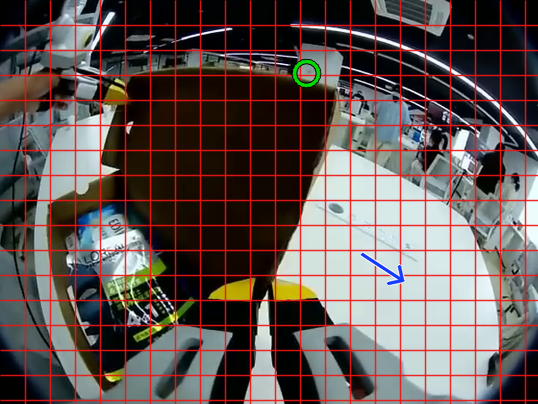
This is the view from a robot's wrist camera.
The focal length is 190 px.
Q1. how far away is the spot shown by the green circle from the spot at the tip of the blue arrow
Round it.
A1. Approximately 229 inches.

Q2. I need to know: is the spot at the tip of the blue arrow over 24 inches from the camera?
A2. No.

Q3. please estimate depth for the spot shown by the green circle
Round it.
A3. Approximately 180 inches.

